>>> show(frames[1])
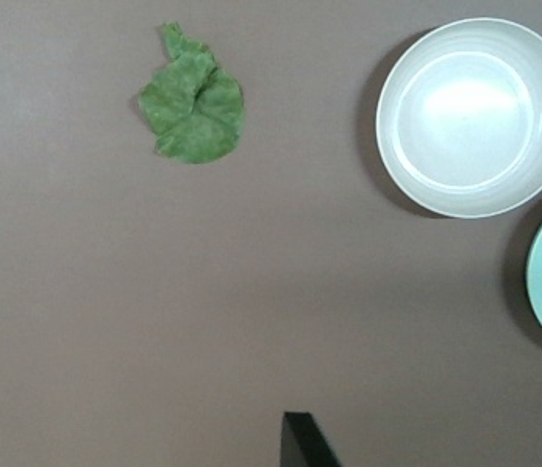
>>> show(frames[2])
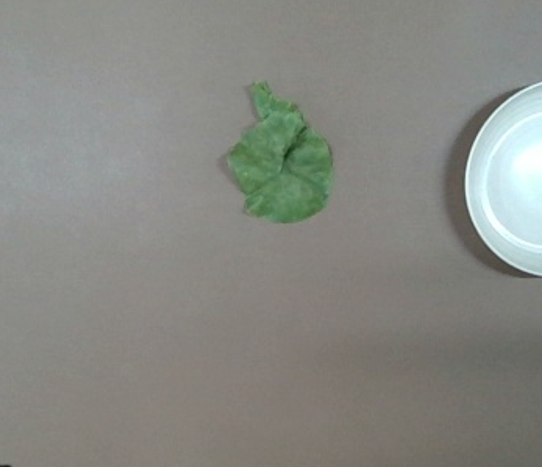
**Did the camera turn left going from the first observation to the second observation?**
yes

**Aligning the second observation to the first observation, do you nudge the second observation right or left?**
left

